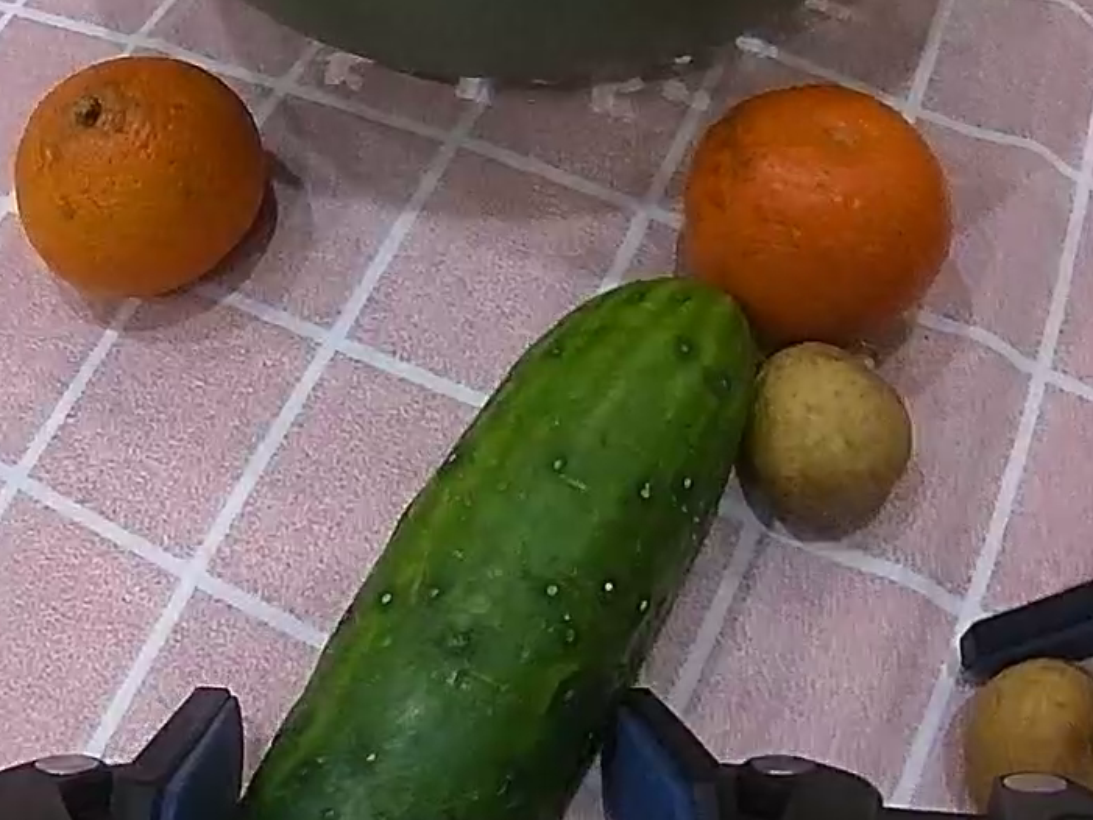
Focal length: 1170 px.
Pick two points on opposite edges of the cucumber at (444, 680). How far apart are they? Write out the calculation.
Actual size ≈ 3.7 cm
Edges: (337, 626), (593, 756)
Size in the image = √((593 - 337)² + (756 - 626)²) = 287 px
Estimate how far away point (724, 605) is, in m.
0.17
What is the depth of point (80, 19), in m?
0.24
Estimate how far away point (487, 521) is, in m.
0.15
